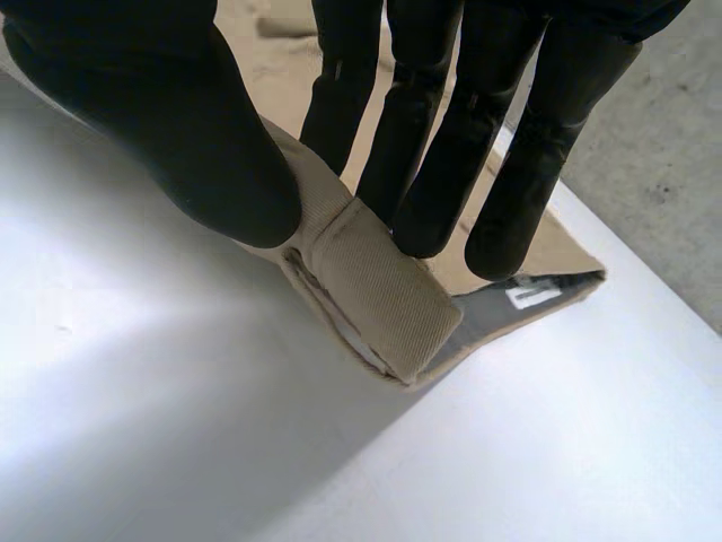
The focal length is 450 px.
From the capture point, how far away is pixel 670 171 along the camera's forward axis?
1.768ft

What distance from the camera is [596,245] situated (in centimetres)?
51.5

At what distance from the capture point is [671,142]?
53.3cm

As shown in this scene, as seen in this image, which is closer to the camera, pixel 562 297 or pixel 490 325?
pixel 490 325

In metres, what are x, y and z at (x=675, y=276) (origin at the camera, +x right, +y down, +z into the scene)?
(0.401, 0.011, 0.555)

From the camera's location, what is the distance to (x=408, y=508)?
0.175 metres

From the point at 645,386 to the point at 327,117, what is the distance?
33.9 centimetres

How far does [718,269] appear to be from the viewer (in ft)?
1.724

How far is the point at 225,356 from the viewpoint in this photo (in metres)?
0.179

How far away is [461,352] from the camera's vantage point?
253 mm

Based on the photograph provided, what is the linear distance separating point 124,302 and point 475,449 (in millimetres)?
170

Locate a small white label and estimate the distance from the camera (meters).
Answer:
(528, 297), 0.340 meters

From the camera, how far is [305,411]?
0.180 metres

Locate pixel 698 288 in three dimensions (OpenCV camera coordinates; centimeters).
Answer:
(42.1, 2.6, 54.2)

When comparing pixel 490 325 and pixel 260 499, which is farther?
pixel 490 325

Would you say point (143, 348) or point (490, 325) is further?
point (490, 325)

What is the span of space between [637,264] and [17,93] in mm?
623

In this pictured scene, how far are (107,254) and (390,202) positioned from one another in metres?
0.122
